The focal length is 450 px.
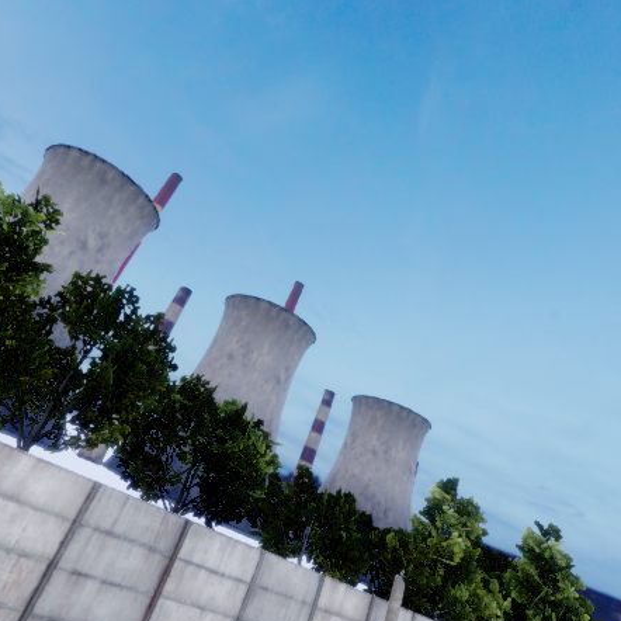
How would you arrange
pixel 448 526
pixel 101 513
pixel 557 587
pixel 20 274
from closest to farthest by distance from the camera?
pixel 101 513 → pixel 20 274 → pixel 448 526 → pixel 557 587

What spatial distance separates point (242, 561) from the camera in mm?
14593

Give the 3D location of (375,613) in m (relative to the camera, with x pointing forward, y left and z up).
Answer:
(18.65, -2.35, -11.16)

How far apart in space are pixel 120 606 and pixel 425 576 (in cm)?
1642

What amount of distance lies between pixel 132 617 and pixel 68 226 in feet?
240

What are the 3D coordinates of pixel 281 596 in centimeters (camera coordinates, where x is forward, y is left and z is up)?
(1563, 101, -897)

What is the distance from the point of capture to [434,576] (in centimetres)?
2491

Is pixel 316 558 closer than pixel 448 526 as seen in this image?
Yes

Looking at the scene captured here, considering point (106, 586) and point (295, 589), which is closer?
point (106, 586)

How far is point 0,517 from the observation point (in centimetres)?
1027

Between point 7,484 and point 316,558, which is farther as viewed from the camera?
point 316,558

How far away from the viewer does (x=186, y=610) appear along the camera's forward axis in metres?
13.3

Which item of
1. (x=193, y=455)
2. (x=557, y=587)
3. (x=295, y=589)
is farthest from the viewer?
(x=557, y=587)

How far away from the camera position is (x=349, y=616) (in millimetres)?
17690

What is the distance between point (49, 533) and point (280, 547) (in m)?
14.0

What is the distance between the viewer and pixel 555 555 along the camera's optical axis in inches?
1383

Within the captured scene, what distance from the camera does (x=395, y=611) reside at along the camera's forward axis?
17769mm

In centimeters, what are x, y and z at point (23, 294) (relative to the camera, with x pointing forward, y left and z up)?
(1288, 855, 55)

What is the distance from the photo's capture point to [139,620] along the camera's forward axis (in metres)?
12.4

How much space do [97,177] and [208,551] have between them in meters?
76.7

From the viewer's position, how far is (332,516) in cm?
2278

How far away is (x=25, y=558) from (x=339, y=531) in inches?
683

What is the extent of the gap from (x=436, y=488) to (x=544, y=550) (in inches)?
527
